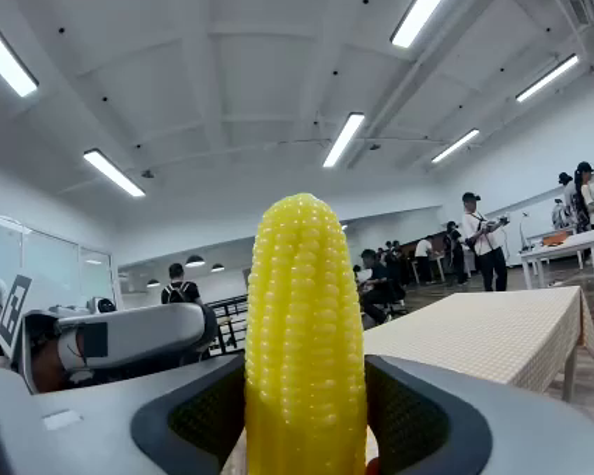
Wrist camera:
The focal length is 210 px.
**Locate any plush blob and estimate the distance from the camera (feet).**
no plush blob visible

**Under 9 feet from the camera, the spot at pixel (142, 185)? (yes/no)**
no

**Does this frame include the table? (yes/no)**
yes

